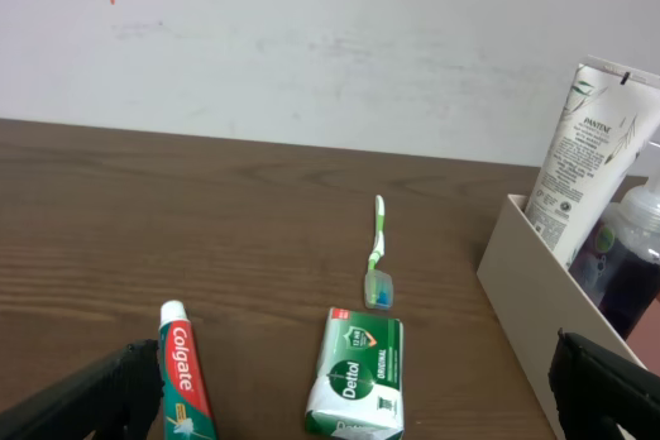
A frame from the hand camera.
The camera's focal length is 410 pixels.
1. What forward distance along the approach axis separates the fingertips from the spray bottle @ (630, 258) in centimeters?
18.3 centimeters
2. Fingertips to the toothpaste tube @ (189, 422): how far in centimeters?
18.0 centimeters
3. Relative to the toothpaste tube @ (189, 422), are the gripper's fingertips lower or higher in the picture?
Higher
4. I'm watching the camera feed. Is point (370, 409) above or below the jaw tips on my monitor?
Below
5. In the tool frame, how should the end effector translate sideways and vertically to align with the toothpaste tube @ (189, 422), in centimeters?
Left: 8.9 centimeters, down: 13.3 centimeters
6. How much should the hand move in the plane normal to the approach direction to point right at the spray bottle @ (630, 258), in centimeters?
Right: 20.6 centimeters, down: 8.9 centimeters
